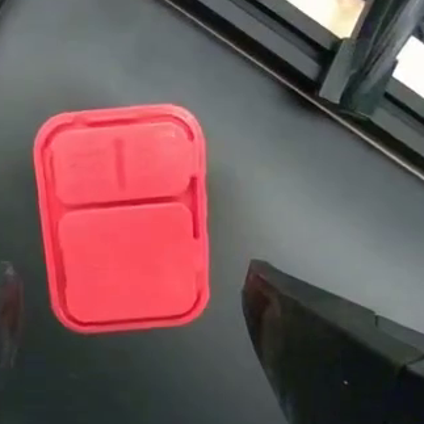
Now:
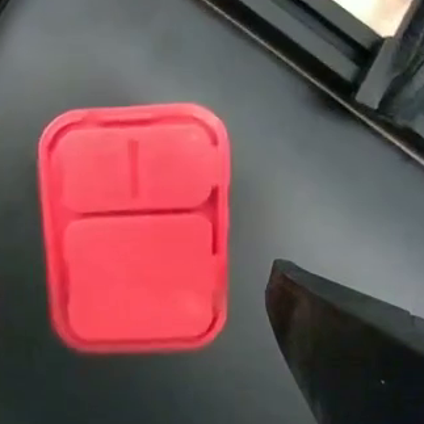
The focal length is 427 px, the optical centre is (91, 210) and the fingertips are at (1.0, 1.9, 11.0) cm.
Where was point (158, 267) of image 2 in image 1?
[145, 252]
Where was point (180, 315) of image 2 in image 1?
[167, 295]
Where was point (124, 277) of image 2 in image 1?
[114, 262]
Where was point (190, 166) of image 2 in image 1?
[170, 159]
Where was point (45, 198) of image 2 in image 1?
[41, 193]
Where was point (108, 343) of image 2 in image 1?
[102, 323]
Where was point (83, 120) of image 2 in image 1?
[73, 121]
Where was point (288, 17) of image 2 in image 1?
[255, 23]
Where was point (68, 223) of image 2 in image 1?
[63, 215]
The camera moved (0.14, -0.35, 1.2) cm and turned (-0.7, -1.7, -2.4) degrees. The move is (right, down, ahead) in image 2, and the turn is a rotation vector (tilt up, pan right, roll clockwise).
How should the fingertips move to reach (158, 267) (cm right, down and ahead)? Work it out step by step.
Same point in image 1: (145, 252)
Lens distortion: small
Without the rotation = (145, 252) rotated by (0.7, 1.7, 2.4) degrees = (156, 249)
Parallax in y = 249 - 267 = -18 px
Pixels from centre = 249 - 210 = 39 px
Depth = (focal length * move down - pixels from centre * move ahead) / parallax = (427 * (-0.35) - 39 * 1.2) / (-18) = (-149.45 - 46.8) / (-18) = -196.25 / (-18) = 10.9 cm
Right of the camera = (x - centre x) * depth / focal length = (158 - 91) * 10.9 / 427 = 1.7 cm
Down from the camera = (y - centre y) * depth / focal length = (267 - 210) * 10.9 / 427 = 1.5 cm
Offset = (right, down, depth) - fingertips = (1.7, 1.5, 10.9) - (1.0, 1.9, 11.0) = (0.7, -0.4, -0.1) cm
Would the fingertips close on that exact spot? yes
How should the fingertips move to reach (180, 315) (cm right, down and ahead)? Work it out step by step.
Same point in image 1: (167, 295)
Lens distortion: small
Without the rotation = (167, 295) rotated by (0.7, 1.7, 2.4) degrees = (176, 293)
Parallax in y = 293 - 315 = -22 px
Pixels from centre = 293 - 210 = 83 px
Depth = (focal length * move down - pixels from centre * move ahead) / parallax = (427 * (-0.35) - 83 * 1.2) / (-22) = (-149.45 - 99.6) / (-22) = -249.05 / (-22) = 11.3 cm
Right of the camera = (x - centre x) * depth / focal length = (180 - 91) * 11.3 / 427 = 2.4 cm
Down from the camera = (y - centre y) * depth / focal length = (315 - 210) * 11.3 / 427 = 2.8 cm
Offset = (right, down, depth) - fingertips = (2.4, 2.8, 11.3) - (1.0, 1.9, 11.0) = (1.4, 0.9, 0.3) cm
Would the fingertips close on that exact spot? yes
